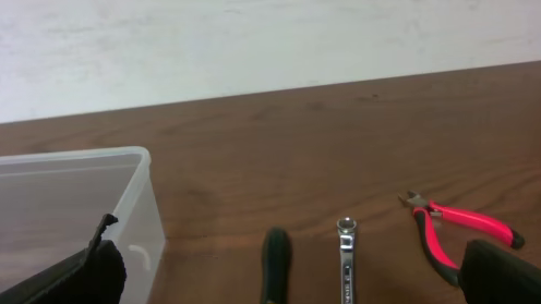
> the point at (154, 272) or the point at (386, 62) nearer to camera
point at (154, 272)
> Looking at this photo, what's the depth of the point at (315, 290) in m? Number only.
0.282
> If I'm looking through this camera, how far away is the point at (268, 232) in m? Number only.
0.331
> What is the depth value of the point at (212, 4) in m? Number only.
0.519
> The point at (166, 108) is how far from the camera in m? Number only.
0.610
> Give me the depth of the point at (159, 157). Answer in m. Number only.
0.479
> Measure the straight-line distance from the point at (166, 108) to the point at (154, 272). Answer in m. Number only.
0.353
